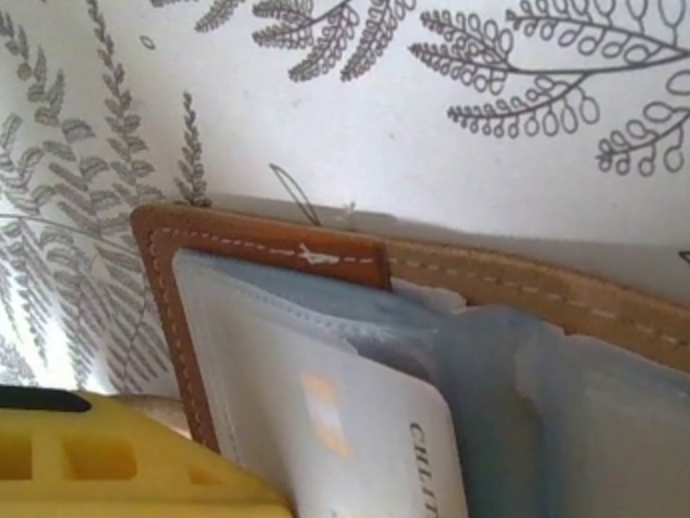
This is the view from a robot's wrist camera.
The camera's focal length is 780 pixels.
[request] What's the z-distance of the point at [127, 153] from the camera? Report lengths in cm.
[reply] About 14 cm
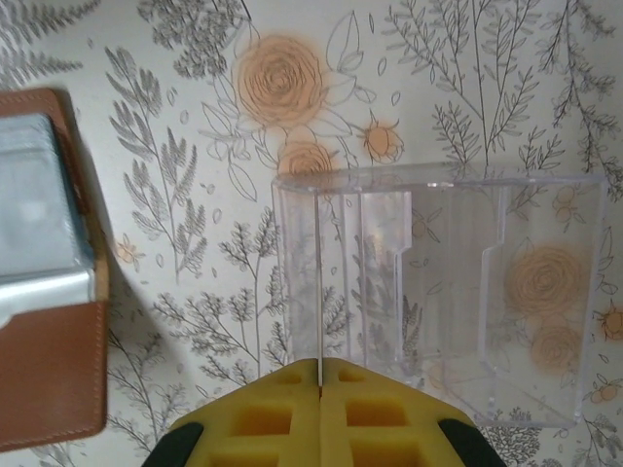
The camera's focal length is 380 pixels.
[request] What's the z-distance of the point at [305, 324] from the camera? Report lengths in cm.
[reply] About 20 cm
